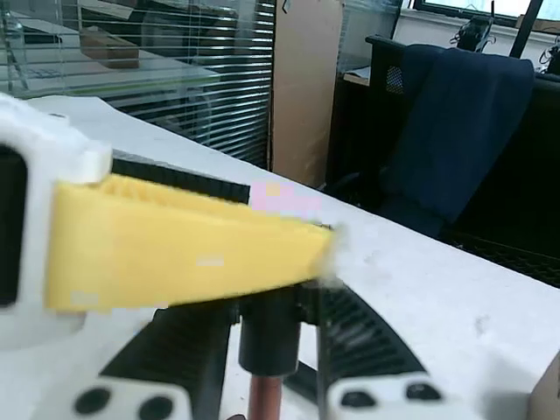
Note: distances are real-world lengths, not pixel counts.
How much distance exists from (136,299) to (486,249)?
63.8 centimetres

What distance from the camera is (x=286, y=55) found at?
3.560 feet

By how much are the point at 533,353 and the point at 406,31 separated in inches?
65.49

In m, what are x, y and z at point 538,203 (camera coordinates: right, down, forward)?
(0.353, -0.010, 0.560)

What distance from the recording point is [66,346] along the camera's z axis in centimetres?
24.5

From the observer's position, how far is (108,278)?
0.274 feet

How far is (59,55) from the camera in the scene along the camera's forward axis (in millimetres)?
731

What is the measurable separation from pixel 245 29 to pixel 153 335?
110.4 cm

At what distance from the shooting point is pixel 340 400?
0.074 meters

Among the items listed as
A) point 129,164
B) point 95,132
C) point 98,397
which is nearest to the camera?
point 98,397

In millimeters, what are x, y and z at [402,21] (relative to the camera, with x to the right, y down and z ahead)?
(482, -803, 1685)

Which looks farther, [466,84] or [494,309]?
[466,84]

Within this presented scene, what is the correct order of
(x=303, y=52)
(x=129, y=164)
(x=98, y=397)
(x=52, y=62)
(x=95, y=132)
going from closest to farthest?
1. (x=98, y=397)
2. (x=129, y=164)
3. (x=95, y=132)
4. (x=52, y=62)
5. (x=303, y=52)

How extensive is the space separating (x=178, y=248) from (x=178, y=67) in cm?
95.4

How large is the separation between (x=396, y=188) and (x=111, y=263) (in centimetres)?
51.4

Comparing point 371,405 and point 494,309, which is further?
point 494,309

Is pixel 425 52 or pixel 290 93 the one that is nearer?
pixel 425 52

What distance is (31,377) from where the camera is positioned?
0.223 metres

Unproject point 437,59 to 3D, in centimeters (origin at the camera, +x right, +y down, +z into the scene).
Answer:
(18.9, -19.0, 50.1)

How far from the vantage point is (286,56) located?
108.7 centimetres

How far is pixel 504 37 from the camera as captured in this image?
5.166ft

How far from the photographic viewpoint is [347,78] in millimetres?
1466

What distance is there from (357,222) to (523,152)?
10.05 inches
